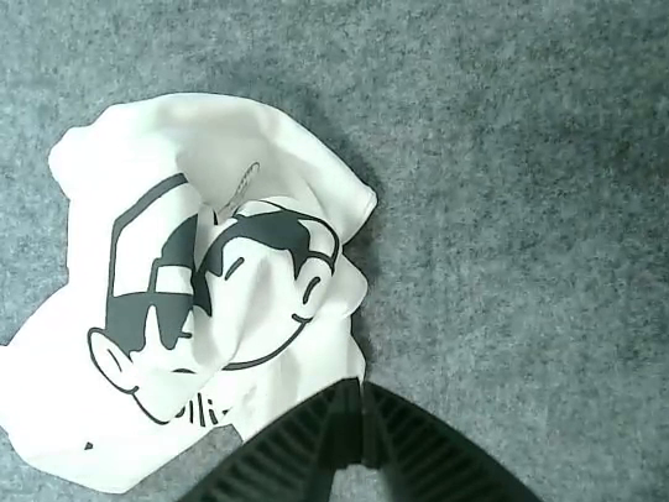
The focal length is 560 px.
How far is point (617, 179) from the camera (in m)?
0.234
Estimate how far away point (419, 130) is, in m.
0.243
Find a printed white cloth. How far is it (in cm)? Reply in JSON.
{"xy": [199, 318], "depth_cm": 18.3}
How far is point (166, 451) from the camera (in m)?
0.257
